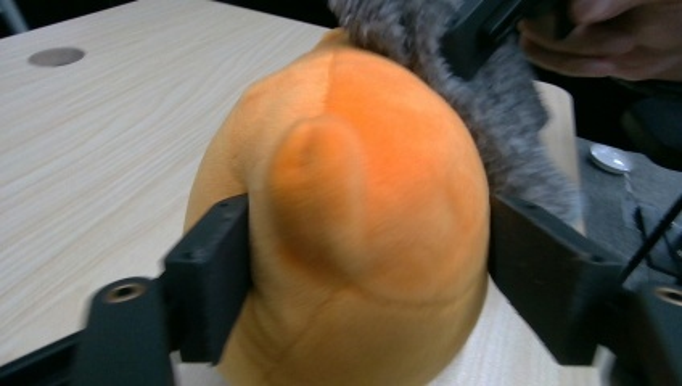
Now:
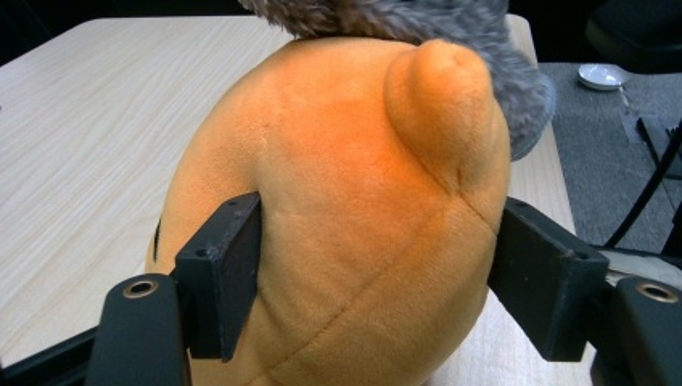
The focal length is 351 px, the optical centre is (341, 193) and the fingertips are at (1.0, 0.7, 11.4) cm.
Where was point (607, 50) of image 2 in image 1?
[638, 140]
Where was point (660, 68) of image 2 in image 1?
[678, 165]
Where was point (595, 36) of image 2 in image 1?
[631, 126]
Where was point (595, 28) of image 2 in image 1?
[632, 119]
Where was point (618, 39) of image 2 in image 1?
[649, 133]
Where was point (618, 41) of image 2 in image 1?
[648, 134]
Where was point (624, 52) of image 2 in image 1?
[651, 145]
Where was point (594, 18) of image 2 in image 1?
[633, 111]
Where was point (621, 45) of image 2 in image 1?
[649, 139]
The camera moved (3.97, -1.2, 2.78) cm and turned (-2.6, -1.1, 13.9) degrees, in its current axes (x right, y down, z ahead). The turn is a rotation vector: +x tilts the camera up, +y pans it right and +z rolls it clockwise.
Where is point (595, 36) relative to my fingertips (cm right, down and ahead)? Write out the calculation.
Match in image 1: (631, 126)
Lens distortion: small
Corrected for the turn = (631, 126) rotated by (2.6, 1.1, -13.9) degrees = (619, 37)
Parallax in x = 619 - 595 = 24 px
Pixels from centre = 619 - 341 = 278 px
Depth = (focal length * move right - pixels from centre * move ahead) / parallax = (351 * 3.97 - 278 * 2.78) / 24 = (1393.47 - 772.84) / 24 = 620.63 / 24 = 25.9 cm
Right of the camera ≈ 19.0 cm
Down from the camera ≈ -11.8 cm
From the fingertips = (right, down, depth) - fingertips = (19.0, -11.8, 25.9) - (1.0, 0.7, 11.4) = (18.0, -12.5, 14.5) cm
Between the fingers? no
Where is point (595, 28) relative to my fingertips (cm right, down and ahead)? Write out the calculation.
Match in image 1: (632, 119)
Lens distortion: small
Corrected for the turn = (632, 119) rotated by (2.6, 1.1, -13.9) degrees = (619, 30)
Parallax in x = 619 - 595 = 24 px
Pixels from centre = 619 - 341 = 278 px
Depth = (focal length * move right - pixels from centre * move ahead) / parallax = (351 * 3.97 - 278 * 2.78) / 24 = (1393.47 - 772.84) / 24 = 620.63 / 24 = 25.9 cm
Right of the camera ≈ 19.0 cm
Down from the camera ≈ -12.4 cm
From the fingertips = (right, down, depth) - fingertips = (19.0, -12.4, 25.9) - (1.0, 0.7, 11.4) = (18.0, -13.1, 14.5) cm
Between the fingers? no
